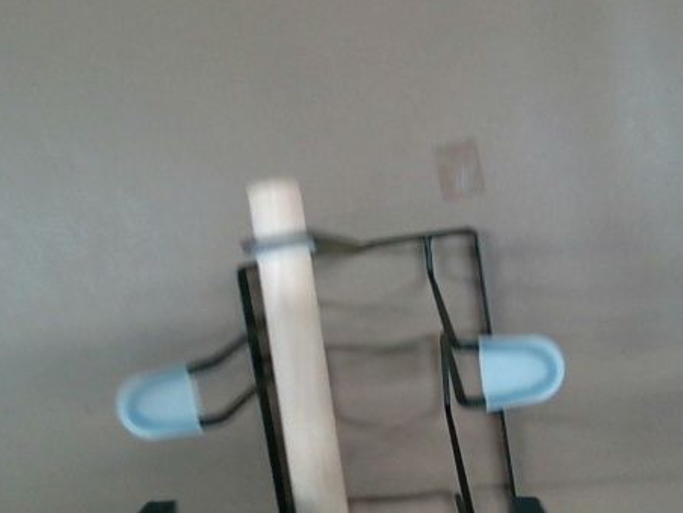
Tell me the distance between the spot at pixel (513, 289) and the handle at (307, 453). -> Estimated: 17.4 centimetres.
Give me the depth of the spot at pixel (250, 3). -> Somewhere near 32.7 centimetres.
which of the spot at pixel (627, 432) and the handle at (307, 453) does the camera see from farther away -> The spot at pixel (627, 432) is deeper.
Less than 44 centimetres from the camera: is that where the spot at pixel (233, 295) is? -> yes
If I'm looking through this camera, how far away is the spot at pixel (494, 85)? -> About 30.8 centimetres from the camera.
